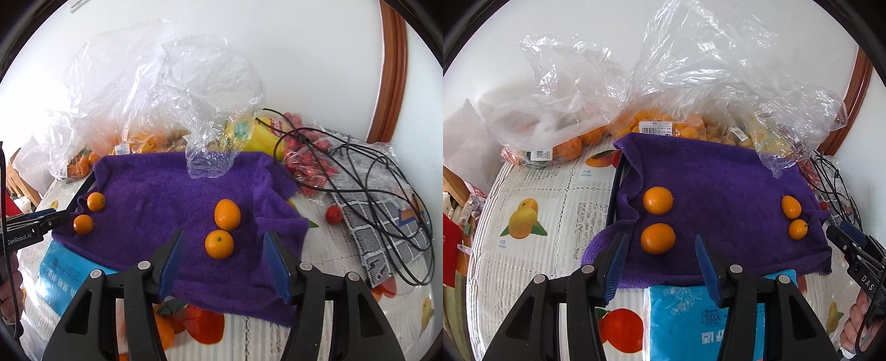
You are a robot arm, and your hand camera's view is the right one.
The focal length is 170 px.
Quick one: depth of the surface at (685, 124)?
about 0.254 metres
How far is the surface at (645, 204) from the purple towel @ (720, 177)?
about 0.135 metres
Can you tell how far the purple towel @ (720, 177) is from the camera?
about 0.259 metres
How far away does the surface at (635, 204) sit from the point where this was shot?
about 0.209 metres
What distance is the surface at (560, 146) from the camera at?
about 0.217 metres
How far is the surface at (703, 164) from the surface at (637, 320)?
about 0.240 metres
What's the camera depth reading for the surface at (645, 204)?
about 0.194 metres
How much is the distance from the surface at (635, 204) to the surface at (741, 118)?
about 0.219 metres
